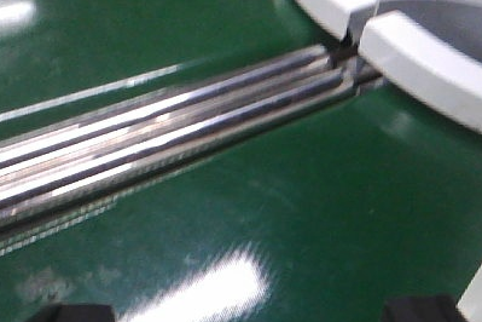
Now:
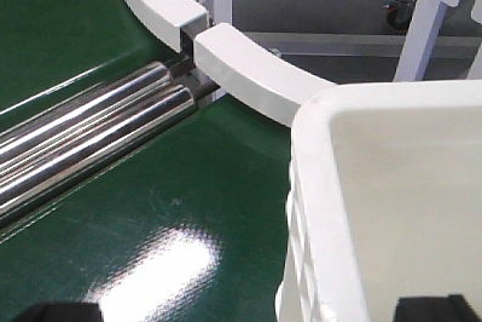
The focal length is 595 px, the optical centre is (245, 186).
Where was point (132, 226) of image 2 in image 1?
[292, 189]
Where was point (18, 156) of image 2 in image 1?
[182, 110]
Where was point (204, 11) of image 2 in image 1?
[376, 0]
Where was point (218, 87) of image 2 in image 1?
[379, 76]
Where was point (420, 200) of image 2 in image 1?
out of view
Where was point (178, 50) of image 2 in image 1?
[341, 36]
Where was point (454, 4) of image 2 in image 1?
out of view
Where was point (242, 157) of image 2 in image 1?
[404, 142]
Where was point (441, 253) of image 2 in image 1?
out of view
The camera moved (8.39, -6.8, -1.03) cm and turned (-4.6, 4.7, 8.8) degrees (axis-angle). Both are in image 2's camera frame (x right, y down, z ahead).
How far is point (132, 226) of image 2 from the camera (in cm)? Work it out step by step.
Same point in image 1: (292, 189)
Lens distortion: small
Without the rotation = (292, 189) rotated by (4.6, -4.7, -8.8) degrees = (240, 138)
Parallax in x = 240 − 132 = 108 px
Pixels from centre = 240 − 245 = -5 px
Depth = (focal length × move right − pixels from centre × move ahead) ÷ parallax = (595 × 8.39 − (-5) × (-1.03)) ÷ 108 = (4992.05 − 5.15) ÷ 108 = 4986.9 ÷ 108 = 46.2 cm
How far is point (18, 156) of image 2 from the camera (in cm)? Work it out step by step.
Same point in image 1: (182, 110)
Lens distortion: small
Without the rotation = (182, 110) rotated by (4.6, -4.7, -8.8) degrees = (116, 74)
Parallax in x = 116 − 18 = 98 px
Pixels from centre = 116 − 245 = -129 px
Depth = (focal length × move right − pixels from centre × move ahead) ÷ parallax = (595 × 8.39 − (-129) × (-1.03)) ÷ 98 = (4992.05 − 132.87) ÷ 98 = 4859.18 ÷ 98 = 49.6 cm
